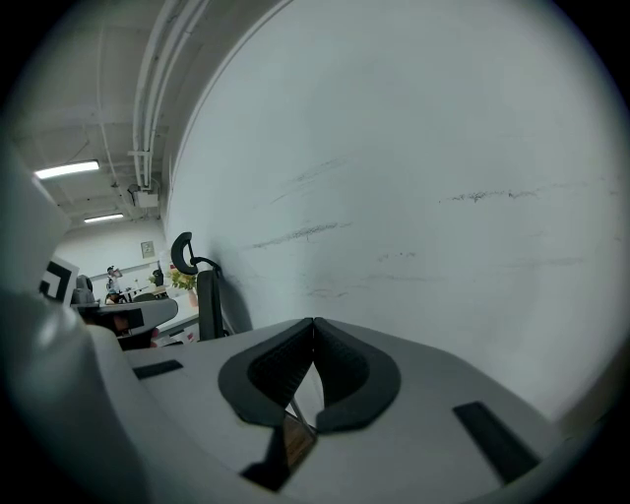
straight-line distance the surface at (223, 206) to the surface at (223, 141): 0.263 meters.
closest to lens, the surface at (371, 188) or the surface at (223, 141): The surface at (371, 188).
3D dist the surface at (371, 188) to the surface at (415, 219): 0.079 meters.
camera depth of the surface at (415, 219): 0.182 meters.
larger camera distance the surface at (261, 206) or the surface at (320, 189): The surface at (261, 206).
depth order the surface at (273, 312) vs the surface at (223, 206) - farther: The surface at (223, 206).
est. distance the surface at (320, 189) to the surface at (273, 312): 0.367 meters.
